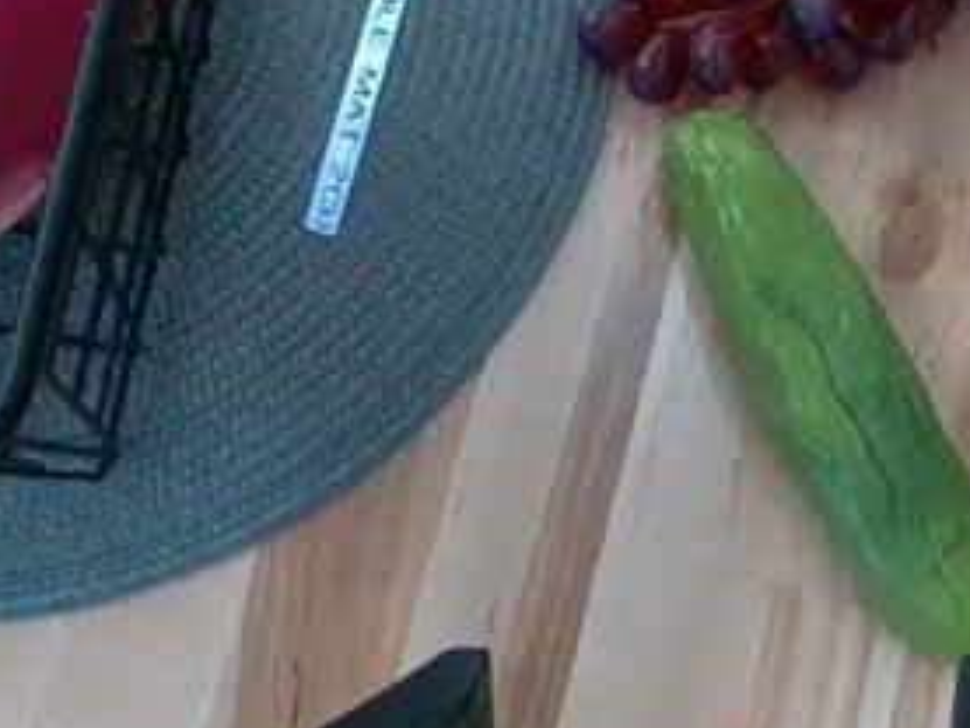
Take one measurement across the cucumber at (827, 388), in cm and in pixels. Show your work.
True span ≈ 4.1 cm
Endpoints: (759, 426), (901, 349)
Apparent span = √((901 - 759)² + (426 - 349)²) = 162 px
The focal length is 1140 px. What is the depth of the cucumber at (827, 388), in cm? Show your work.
Depth = focal length × true span / apparent span = 1140 × 4.1 / 162 = 28.9 cm
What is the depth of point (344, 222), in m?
0.310
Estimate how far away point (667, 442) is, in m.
0.311
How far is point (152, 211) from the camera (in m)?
0.305
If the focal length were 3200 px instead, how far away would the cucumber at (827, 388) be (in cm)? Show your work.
Depth = focal length × true span / apparent span = 3200 × 4.1 / 162 = 81.0 cm
